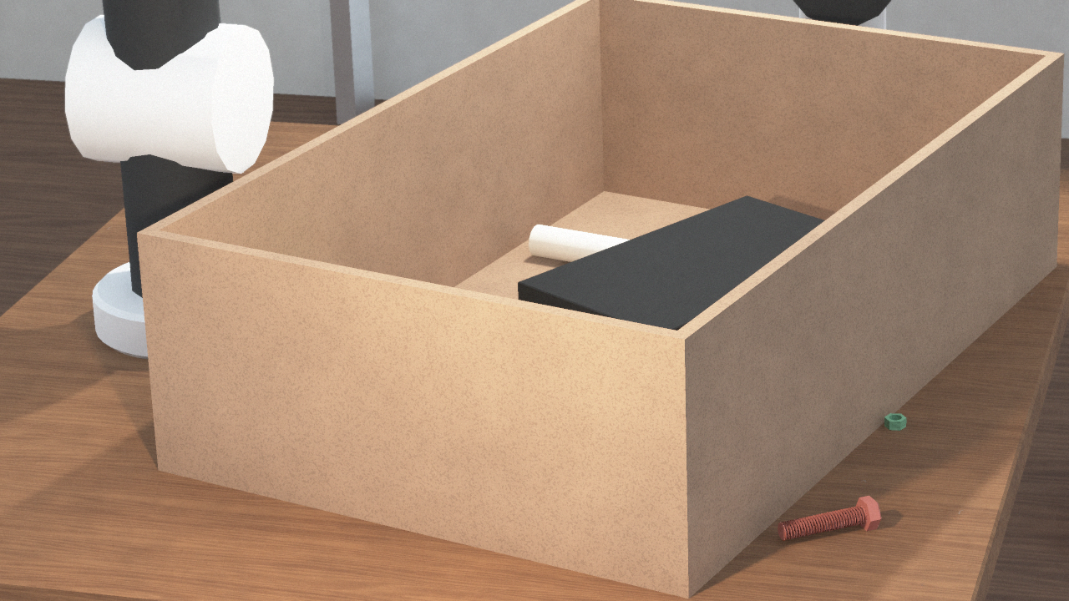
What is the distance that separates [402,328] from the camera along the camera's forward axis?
1.84m

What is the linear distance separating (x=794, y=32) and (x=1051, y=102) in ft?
0.71

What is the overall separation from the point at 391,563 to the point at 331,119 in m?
3.64

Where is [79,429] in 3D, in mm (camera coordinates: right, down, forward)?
(-314, 89, 2056)

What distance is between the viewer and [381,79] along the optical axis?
5.53 meters

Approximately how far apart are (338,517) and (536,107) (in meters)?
0.52

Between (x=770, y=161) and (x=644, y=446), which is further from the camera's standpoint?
(x=770, y=161)

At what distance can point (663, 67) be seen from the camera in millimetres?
2380

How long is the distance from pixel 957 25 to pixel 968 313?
3.14 meters

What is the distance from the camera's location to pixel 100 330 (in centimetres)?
218.8

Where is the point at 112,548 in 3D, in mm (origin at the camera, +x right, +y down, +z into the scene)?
(-267, 157, 1886)

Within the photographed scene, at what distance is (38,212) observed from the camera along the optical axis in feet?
16.57

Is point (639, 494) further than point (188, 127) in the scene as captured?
No

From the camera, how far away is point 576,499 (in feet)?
5.96

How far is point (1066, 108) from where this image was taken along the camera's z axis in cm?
520.1

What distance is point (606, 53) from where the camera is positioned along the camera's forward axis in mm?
2403

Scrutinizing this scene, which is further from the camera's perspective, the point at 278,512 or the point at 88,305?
the point at 88,305

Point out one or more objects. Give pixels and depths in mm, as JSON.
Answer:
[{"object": "bolt", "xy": [833, 520], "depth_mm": 1862}]
